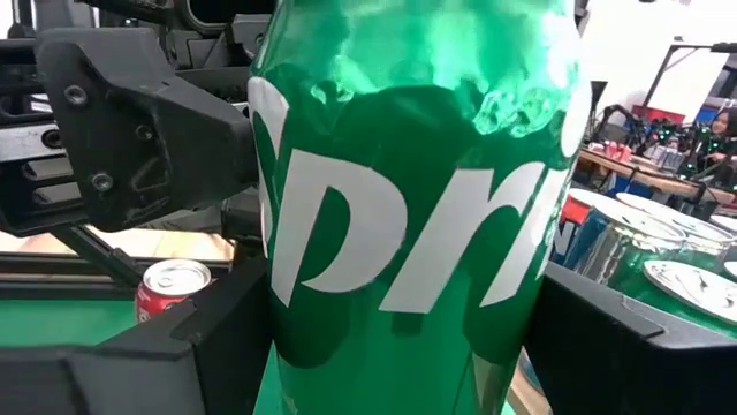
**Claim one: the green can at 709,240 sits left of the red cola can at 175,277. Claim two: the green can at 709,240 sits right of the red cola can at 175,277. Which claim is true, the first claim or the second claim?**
The second claim

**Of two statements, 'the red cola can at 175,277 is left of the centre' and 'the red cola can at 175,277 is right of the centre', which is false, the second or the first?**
The second

